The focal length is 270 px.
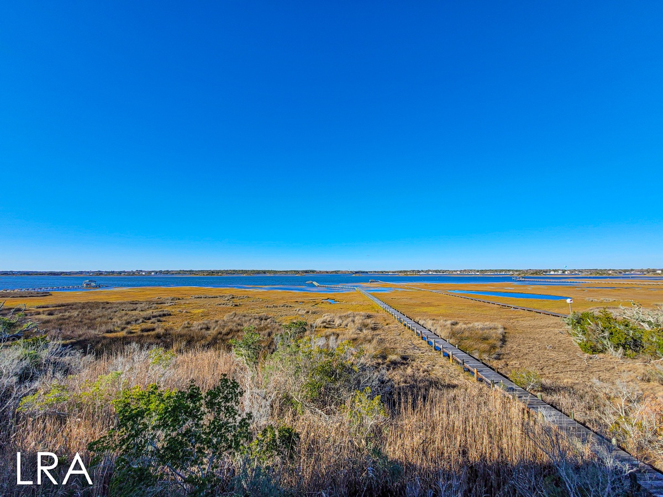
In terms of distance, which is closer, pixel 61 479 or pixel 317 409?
pixel 61 479

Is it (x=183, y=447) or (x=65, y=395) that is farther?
(x=65, y=395)

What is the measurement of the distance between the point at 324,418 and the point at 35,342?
12220mm

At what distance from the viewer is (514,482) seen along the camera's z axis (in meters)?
4.19

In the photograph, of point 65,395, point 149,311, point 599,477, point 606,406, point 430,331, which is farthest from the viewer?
point 149,311

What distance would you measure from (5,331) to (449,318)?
3110cm

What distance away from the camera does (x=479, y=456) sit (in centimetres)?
510

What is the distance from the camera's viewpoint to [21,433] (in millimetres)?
5215

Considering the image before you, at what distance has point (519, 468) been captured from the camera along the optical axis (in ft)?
15.1

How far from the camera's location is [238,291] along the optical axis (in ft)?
228

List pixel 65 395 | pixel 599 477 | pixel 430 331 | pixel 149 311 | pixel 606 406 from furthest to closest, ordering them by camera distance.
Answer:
pixel 149 311 > pixel 430 331 > pixel 606 406 > pixel 65 395 > pixel 599 477

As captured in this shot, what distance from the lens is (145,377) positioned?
8.20 metres

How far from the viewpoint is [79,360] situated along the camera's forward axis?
10.8 meters

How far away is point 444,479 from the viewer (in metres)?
4.42

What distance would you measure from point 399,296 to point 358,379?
160ft

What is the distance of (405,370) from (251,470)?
389 inches

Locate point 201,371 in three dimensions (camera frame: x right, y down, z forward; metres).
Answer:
(-4.75, 4.53, 9.82)

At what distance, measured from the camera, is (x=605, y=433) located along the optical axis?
6.72m

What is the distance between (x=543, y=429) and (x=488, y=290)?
78798 mm

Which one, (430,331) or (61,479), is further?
(430,331)

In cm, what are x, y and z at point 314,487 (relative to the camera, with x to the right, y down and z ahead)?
(-28, 383, 429)

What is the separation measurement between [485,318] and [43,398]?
31.6 meters

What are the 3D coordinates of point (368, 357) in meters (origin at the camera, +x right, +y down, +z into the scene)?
(1.72, 5.04, 12.36)
